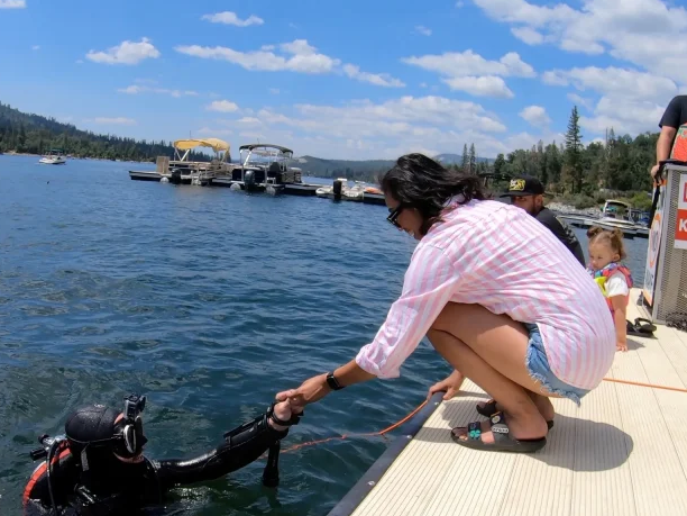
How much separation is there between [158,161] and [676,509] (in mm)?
72811

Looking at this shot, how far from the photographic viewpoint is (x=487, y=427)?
3155 mm

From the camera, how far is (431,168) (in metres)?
2.82

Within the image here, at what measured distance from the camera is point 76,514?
9.91ft

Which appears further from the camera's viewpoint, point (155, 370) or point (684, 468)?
point (155, 370)

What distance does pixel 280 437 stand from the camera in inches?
124

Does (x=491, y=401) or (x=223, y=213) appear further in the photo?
(x=223, y=213)

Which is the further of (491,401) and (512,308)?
(491,401)

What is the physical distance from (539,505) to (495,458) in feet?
1.55

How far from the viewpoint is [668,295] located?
6076 mm

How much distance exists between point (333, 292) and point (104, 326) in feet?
16.2

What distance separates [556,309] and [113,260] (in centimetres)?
1302

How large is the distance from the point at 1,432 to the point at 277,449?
2.95 meters

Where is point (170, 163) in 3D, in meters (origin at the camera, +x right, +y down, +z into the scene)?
(-19.11, -10.35, 68.07)

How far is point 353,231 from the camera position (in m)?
29.6

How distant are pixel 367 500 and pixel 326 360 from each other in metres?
4.73

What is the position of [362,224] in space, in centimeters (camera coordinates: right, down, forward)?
(101, -186, 3463)

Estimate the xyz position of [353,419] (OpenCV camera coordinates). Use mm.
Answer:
(80, 1395, 5309)

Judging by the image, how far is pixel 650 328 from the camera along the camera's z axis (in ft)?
18.4

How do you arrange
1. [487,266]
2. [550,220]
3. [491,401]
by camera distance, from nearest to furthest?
1. [487,266]
2. [491,401]
3. [550,220]

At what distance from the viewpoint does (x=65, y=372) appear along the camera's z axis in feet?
20.8

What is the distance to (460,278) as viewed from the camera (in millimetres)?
2613

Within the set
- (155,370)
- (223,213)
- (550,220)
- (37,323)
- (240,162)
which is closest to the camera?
(550,220)
